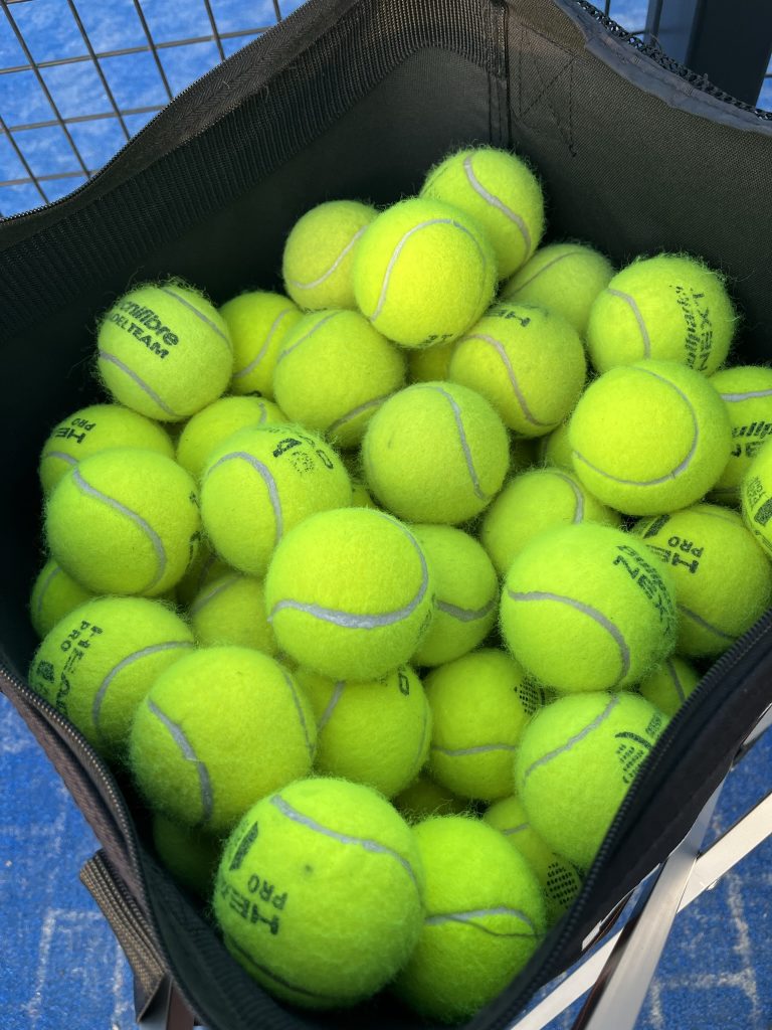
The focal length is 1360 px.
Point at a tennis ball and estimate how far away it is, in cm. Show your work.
Pixel: (320, 893)
Endpoints: (316, 1006), (327, 780)
Span in pixels = sqrt((327 - 316)^2 + (1006 - 780)^2) = 226 px
Physical span: about 6.6 cm
Distance from the camera = focal length * physical span / span in pixels = 1360 * 6.6 / 226 = 39.7 cm
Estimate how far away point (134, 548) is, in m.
0.51
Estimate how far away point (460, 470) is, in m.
0.52
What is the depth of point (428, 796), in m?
0.51
